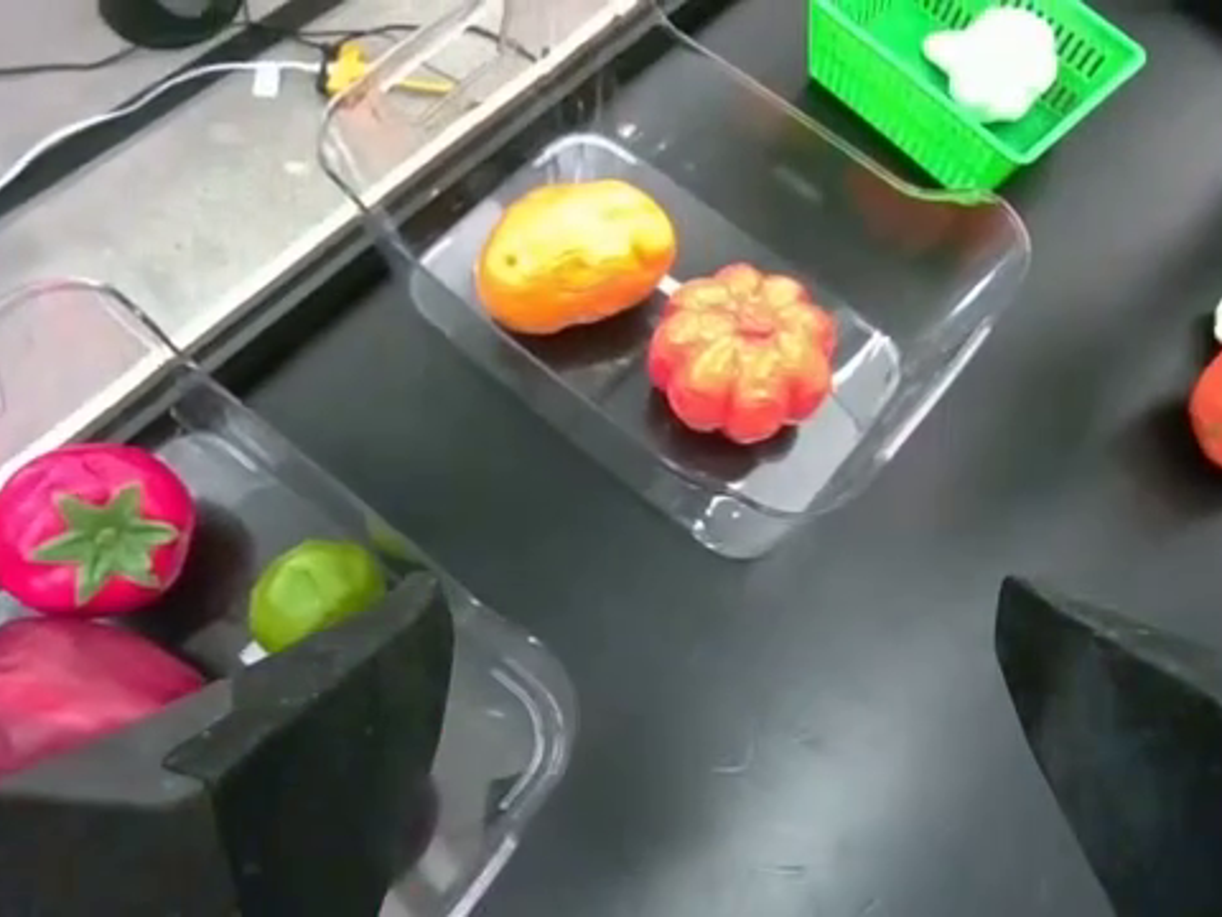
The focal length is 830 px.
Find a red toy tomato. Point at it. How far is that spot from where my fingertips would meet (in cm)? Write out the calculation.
Where the fingertips would meet: at (733, 611), depth ≈ 11.0 cm
Red toy tomato: at (92, 513), depth ≈ 30.1 cm
Ahead = object depth - fingertip depth = 30.1 - 11.0 = 19.1 cm
Right of the fingertips ≈ -21.8 cm
Down from the fingertips ≈ -0.2 cm
Straight-line distance = sqrt(ahead^2 + right^2 + down^2) = sqrt(19.1^2 + (-21.8)^2 + (-0.2)^2) = 29.0 cm
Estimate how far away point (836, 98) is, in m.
0.477
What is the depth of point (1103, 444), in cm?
41.0
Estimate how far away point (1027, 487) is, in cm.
39.9
